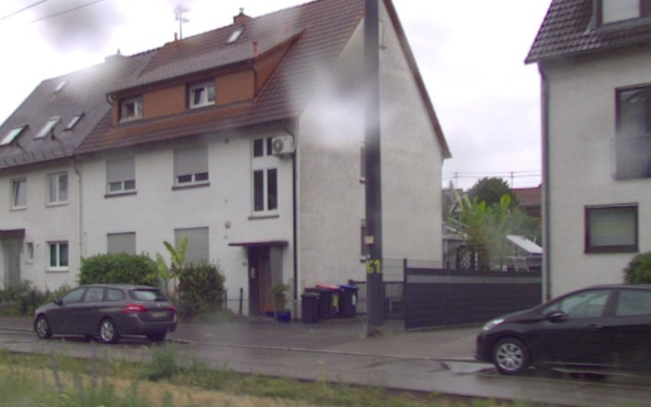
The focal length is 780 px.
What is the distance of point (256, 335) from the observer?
840 inches

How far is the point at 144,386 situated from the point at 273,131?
16.2 meters

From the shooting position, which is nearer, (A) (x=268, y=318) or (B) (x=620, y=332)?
(B) (x=620, y=332)

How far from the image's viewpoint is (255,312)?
26.2 m

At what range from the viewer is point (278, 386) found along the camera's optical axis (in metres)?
10.0

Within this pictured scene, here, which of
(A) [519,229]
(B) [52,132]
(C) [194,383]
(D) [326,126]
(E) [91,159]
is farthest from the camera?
(A) [519,229]

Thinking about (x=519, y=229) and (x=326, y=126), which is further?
(x=519, y=229)

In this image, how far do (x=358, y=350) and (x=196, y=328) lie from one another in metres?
7.60

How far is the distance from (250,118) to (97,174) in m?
8.10

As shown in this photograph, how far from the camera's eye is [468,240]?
3491cm

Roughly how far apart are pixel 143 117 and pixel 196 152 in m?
3.80

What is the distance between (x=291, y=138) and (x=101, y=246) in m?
10.1

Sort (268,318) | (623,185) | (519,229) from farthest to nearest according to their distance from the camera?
(519,229)
(268,318)
(623,185)

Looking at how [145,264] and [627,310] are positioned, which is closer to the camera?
[627,310]

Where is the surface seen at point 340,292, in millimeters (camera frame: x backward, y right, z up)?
(-25637, 433, -2818)

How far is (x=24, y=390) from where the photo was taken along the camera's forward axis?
9.09 meters

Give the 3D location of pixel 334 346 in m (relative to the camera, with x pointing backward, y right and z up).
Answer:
(-18.67, 0.20, -3.32)

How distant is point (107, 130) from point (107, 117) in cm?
141

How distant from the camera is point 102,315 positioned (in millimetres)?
18614

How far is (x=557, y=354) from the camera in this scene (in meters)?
12.6

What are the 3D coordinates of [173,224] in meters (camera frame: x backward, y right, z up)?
(-28.40, -5.61, -0.72)

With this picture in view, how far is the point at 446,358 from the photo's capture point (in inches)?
642

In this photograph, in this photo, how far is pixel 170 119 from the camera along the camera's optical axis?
2967 centimetres
